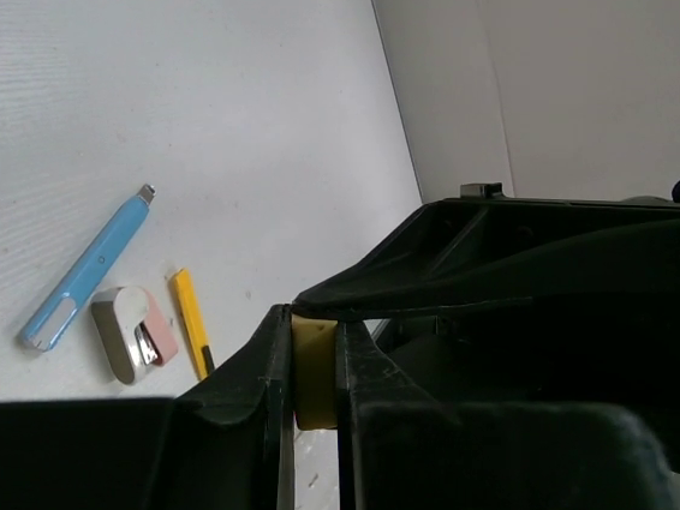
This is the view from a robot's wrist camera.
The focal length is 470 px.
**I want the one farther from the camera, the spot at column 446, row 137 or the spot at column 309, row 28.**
The spot at column 446, row 137.

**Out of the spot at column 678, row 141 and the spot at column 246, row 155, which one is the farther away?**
The spot at column 678, row 141.

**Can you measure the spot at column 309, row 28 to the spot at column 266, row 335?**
54.6 cm.

